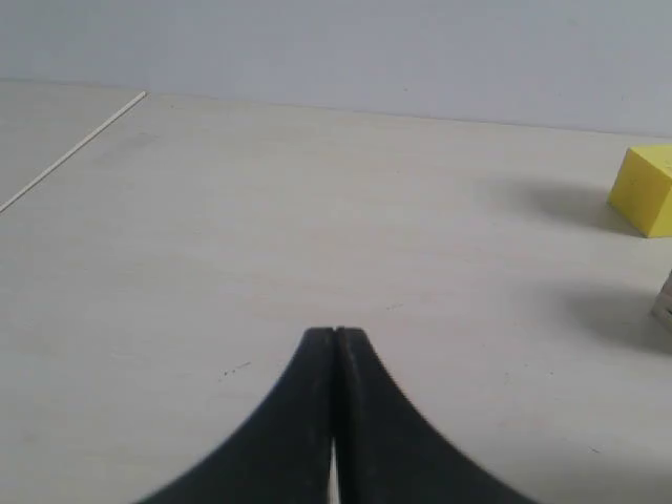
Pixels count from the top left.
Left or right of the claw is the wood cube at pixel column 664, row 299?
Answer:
That's right.
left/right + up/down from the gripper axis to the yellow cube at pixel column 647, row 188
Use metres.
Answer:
It's 0.27 m to the right and 0.06 m down.
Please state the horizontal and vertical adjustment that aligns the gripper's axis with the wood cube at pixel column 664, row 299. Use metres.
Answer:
To line the gripper up with the wood cube at pixel column 664, row 299 in its own frame, it should move 0.23 m to the right and 0.11 m down.
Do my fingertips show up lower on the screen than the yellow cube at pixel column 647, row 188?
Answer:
Yes.
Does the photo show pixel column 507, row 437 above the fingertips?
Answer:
No.
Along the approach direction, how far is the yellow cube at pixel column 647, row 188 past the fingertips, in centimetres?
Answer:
It's 34 cm.
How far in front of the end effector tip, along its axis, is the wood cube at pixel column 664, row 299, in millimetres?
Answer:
Close to 230 mm.
